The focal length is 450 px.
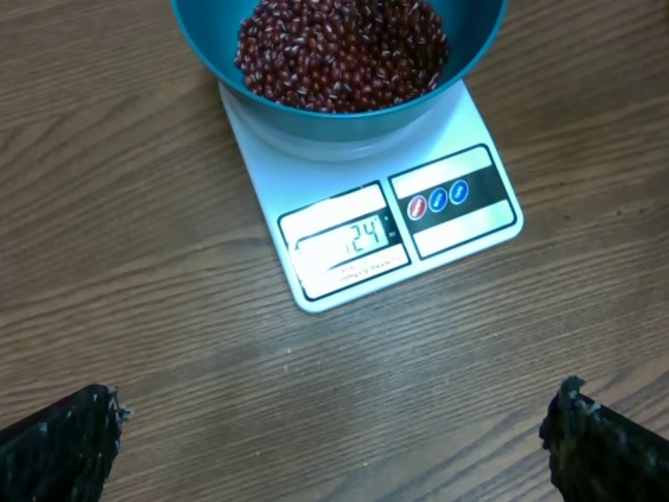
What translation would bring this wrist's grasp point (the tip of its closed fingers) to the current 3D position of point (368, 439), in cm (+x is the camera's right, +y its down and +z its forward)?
(2.0, 7.8, 17.2)

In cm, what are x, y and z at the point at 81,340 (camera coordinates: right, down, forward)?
(-15.6, 5.6, 28.0)

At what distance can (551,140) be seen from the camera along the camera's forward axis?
31.2 centimetres

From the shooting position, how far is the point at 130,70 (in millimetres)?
324

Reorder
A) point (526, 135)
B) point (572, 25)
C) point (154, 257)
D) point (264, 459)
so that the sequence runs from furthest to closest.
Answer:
point (572, 25) → point (526, 135) → point (154, 257) → point (264, 459)

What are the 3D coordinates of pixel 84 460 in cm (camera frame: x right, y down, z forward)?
(-4.7, 4.0, 8.5)

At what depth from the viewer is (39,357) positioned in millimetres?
277

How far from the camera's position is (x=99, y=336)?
0.920ft

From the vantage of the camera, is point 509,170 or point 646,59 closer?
point 509,170

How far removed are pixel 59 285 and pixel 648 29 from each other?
1.487 feet

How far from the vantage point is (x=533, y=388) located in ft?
0.898

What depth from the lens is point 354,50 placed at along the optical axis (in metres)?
0.266

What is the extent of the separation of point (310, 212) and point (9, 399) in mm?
214

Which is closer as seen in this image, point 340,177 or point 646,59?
point 340,177

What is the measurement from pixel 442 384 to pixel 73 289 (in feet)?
0.783

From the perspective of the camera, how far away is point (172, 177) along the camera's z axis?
1.000ft

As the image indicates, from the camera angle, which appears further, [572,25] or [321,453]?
[572,25]

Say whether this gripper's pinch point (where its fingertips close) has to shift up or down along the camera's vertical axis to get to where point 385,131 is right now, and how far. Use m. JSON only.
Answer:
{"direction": "up", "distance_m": 0.098}

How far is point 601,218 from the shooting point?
0.299 meters

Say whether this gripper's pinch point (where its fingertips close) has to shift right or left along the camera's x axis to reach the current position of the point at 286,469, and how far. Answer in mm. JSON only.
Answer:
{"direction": "left", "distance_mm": 28}

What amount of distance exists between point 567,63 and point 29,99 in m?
0.386

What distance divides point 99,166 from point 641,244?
1.201 ft

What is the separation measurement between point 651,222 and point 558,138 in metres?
0.083

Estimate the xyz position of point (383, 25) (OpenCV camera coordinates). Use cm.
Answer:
(3.0, -13.7, 27.4)

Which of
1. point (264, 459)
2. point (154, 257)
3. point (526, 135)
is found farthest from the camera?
point (526, 135)

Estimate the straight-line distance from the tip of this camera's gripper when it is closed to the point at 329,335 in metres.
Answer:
0.187

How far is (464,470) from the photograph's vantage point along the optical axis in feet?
0.863
